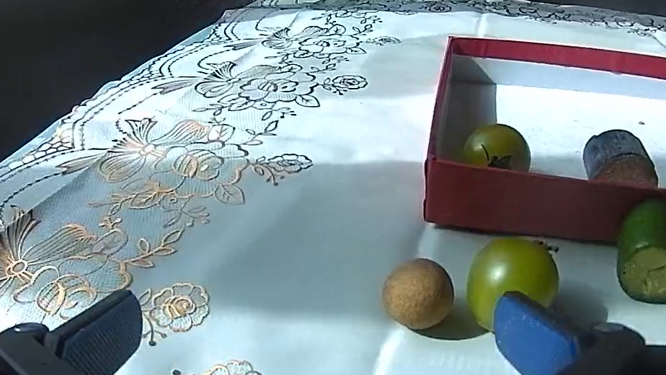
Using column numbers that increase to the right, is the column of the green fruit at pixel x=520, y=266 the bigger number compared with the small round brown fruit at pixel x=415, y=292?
yes
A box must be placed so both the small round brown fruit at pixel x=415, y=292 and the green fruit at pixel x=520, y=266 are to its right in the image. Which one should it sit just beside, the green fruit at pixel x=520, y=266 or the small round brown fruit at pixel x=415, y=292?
the small round brown fruit
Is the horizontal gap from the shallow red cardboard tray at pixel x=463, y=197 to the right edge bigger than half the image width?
no
